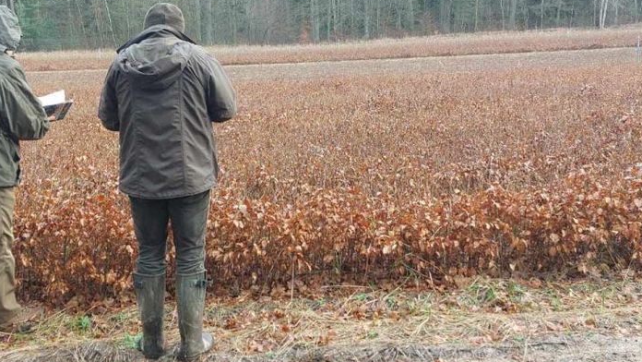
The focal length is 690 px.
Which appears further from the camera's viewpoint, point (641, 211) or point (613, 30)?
point (613, 30)

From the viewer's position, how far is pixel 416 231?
5.25 metres

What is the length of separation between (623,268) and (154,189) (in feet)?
12.2

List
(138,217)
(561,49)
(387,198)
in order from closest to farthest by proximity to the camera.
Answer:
1. (138,217)
2. (387,198)
3. (561,49)

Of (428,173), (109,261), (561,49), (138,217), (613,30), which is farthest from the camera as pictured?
(613,30)

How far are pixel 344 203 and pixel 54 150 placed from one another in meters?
5.46

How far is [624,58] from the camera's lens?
23308 millimetres

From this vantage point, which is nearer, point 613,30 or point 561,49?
point 561,49

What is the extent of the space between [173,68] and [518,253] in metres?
3.22

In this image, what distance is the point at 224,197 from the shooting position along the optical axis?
5.93 m

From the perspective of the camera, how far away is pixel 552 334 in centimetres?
418

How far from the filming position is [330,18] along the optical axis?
52.9 m

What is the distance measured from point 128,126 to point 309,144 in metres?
6.02

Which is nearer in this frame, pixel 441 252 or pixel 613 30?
pixel 441 252

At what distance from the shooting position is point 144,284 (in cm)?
374

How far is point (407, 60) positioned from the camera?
27.6 metres

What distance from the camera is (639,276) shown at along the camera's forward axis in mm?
5338

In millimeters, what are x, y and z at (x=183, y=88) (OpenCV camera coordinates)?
(-694, -466, 3447)

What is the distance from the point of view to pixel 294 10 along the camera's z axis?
174ft

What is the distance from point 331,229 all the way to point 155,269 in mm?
1795

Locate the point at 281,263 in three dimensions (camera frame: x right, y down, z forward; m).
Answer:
(-0.29, 0.61, 5.14)

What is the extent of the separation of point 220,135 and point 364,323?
6.63 meters

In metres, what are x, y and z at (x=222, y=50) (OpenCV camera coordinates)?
(-5.42, -7.19, 37.86)
